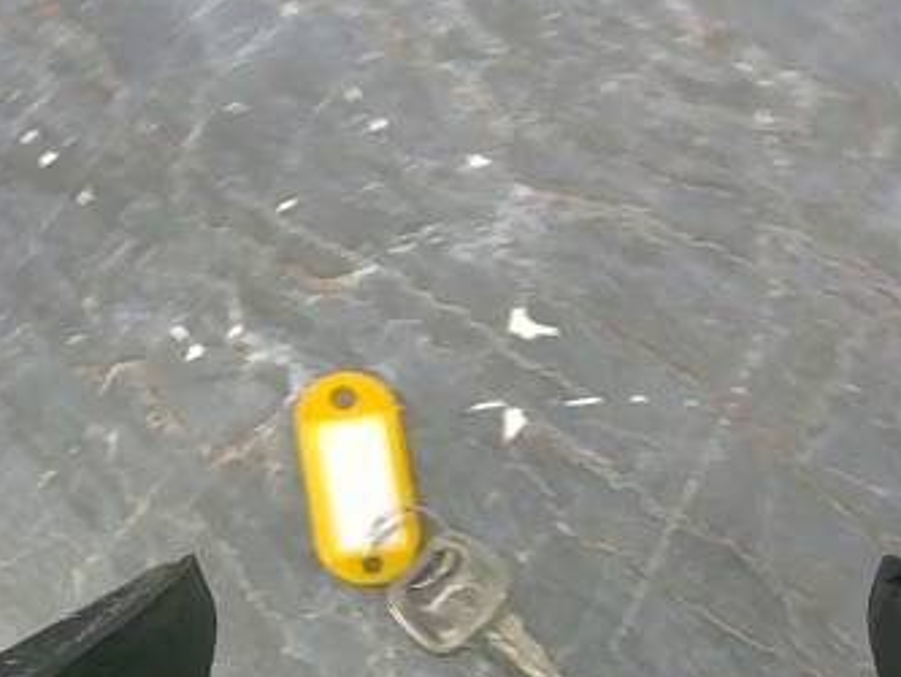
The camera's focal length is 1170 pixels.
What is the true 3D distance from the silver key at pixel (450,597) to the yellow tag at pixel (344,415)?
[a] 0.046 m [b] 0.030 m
[a]
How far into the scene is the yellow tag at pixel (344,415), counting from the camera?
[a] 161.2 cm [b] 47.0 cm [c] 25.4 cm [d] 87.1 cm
[c]
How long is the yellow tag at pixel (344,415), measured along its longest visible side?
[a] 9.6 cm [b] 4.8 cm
[b]
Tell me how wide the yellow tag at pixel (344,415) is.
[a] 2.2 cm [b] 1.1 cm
[a]
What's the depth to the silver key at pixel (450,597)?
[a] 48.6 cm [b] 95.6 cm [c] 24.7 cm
[c]
